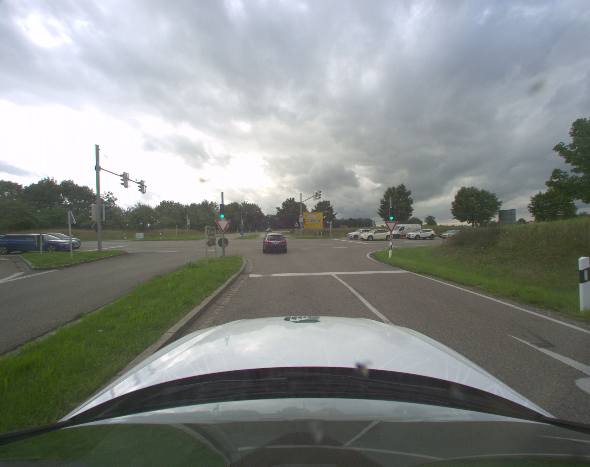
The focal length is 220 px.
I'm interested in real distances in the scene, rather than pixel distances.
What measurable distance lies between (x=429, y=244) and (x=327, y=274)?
798 inches

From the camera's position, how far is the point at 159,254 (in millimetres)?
16200

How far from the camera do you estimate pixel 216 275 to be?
714 cm

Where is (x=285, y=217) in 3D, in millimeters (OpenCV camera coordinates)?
(-4187, -4346, 66659)

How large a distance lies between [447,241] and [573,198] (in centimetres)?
785

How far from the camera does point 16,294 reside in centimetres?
638

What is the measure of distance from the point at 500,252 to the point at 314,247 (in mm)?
13263

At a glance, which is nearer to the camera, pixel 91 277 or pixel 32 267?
pixel 91 277

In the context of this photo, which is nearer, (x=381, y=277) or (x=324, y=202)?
(x=381, y=277)

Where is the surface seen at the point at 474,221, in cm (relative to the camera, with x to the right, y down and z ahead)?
(3873, -243, 4883)

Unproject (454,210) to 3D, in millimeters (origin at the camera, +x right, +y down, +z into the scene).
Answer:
(36839, -5172, 52368)

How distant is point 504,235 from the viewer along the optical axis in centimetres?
1021

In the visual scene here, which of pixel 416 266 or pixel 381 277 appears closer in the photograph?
pixel 381 277

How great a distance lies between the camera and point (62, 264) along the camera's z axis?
435 inches

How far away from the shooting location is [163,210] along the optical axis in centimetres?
6907

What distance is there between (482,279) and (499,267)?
2289mm

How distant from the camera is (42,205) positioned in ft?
160

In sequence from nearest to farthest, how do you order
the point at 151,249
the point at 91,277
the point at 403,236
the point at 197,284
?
the point at 197,284
the point at 91,277
the point at 151,249
the point at 403,236

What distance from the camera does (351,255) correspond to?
15.3 m

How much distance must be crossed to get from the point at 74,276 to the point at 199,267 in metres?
4.93

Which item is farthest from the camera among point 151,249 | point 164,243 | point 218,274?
point 164,243

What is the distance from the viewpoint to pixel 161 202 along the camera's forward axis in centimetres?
7162

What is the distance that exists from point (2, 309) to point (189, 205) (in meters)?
80.5
